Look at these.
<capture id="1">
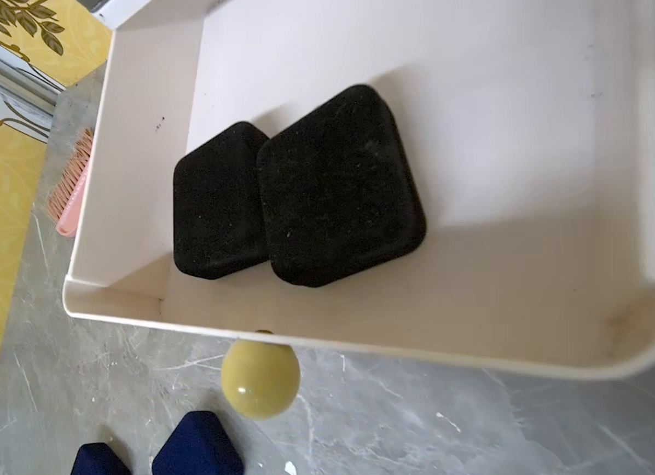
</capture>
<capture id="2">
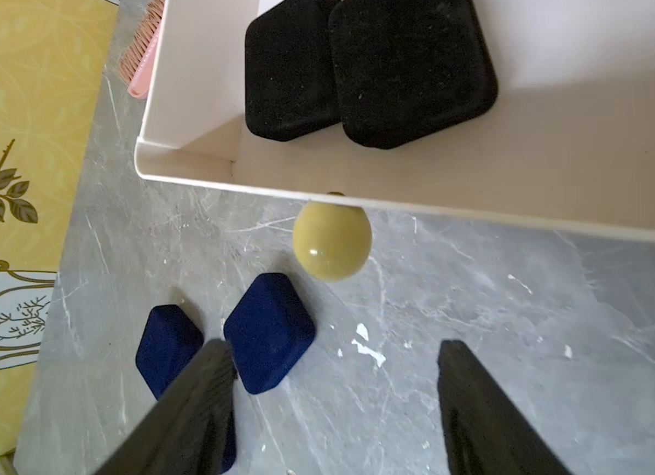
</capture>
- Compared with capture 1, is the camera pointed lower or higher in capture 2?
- lower
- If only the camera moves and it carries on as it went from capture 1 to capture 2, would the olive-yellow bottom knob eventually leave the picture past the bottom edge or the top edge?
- the top edge
